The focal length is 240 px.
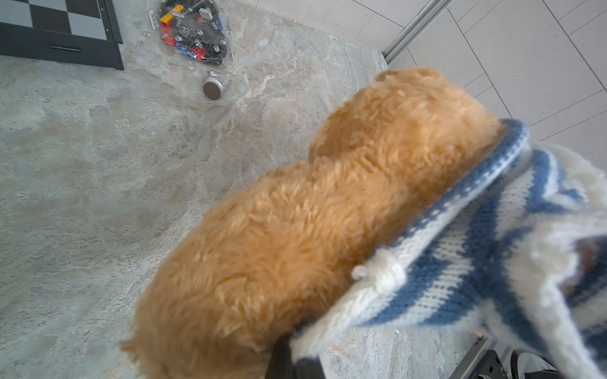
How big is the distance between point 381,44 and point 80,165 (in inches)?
31.35

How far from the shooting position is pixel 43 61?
0.247 meters

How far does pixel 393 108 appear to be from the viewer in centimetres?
9.2

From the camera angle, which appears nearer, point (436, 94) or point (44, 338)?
point (436, 94)

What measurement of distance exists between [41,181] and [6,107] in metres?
0.076

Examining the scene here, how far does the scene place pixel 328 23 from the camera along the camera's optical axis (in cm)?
62.5

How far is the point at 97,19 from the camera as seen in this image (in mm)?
259

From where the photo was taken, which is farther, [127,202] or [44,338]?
[127,202]

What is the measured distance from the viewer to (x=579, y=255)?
65 mm

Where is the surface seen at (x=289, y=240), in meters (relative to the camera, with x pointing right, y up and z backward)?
(-0.005, -0.016, -0.080)

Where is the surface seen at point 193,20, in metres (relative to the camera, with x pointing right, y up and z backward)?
(-0.158, 0.224, -0.347)

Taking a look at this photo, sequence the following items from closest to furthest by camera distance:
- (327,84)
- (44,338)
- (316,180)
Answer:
(316,180) → (44,338) → (327,84)

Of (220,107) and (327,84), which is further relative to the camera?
(327,84)

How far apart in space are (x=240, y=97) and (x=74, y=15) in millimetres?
193

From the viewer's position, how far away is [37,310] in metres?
0.178

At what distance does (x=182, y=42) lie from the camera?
333mm

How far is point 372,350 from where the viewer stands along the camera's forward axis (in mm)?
336

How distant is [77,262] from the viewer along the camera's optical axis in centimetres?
20.1

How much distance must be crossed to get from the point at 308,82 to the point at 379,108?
0.436 metres

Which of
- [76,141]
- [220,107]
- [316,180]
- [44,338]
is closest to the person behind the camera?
[316,180]

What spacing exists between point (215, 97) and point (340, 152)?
0.299m

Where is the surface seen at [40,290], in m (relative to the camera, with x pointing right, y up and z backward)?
(-0.211, -0.075, -0.183)

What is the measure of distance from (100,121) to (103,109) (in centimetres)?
1.5
